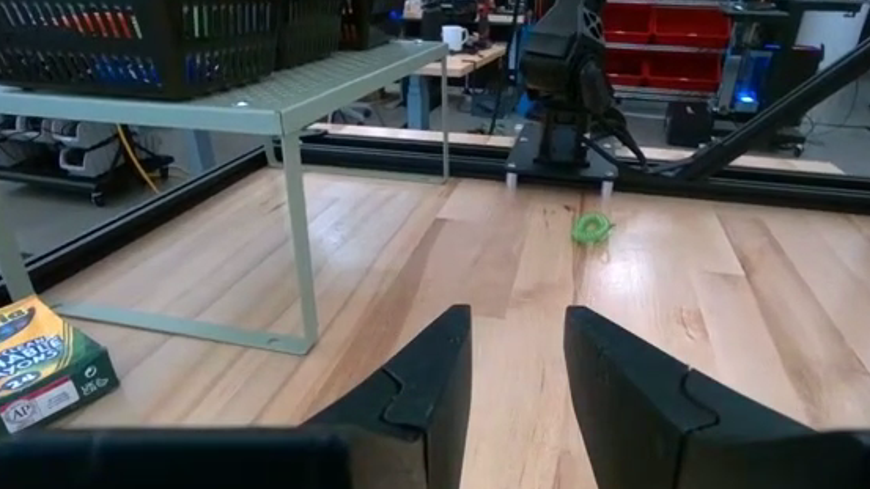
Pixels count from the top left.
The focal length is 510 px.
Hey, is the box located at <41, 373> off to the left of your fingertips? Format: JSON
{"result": true}

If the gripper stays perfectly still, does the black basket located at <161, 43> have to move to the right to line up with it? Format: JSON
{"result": true}

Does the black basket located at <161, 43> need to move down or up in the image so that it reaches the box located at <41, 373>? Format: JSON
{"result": "down"}

